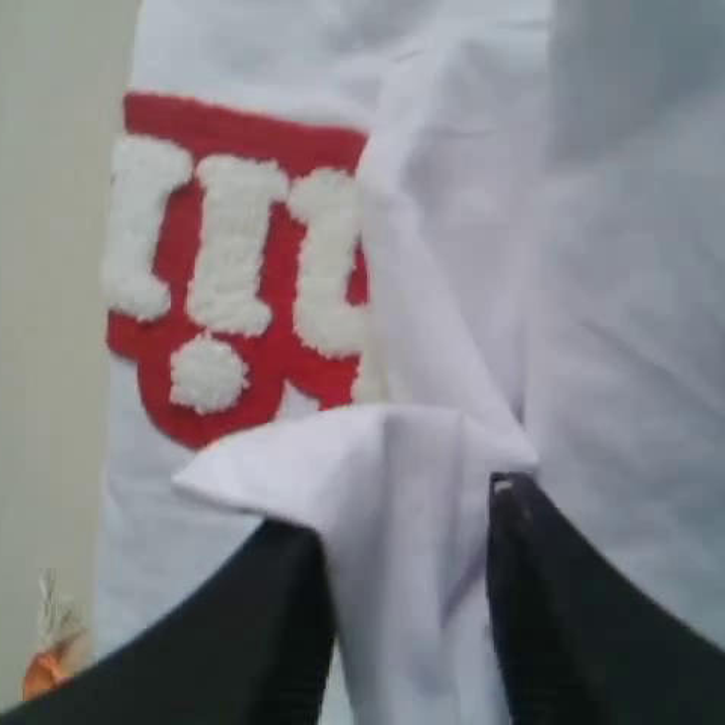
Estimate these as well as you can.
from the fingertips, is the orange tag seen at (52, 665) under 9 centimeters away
no
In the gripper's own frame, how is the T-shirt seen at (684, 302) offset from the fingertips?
4.5 centimeters to the right, 3.2 centimeters up, 1.9 centimeters forward
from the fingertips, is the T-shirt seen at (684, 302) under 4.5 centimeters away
no
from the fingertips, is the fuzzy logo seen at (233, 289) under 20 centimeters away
yes
